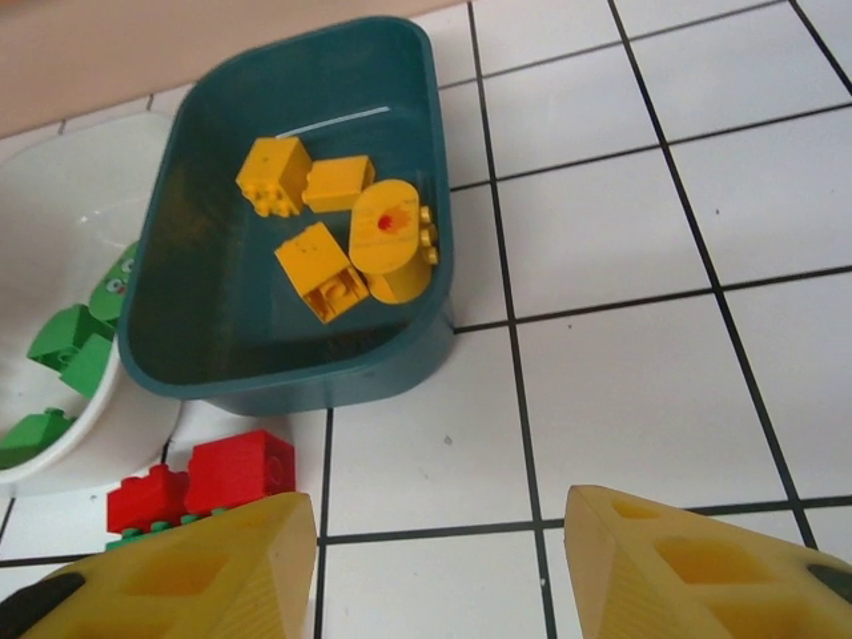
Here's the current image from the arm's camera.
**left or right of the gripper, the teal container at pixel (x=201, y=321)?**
left

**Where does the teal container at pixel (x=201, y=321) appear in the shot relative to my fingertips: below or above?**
above

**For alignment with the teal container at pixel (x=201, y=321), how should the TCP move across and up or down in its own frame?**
left by 0.13 metres, down by 0.06 metres

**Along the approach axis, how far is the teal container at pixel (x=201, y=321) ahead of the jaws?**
0.20 metres

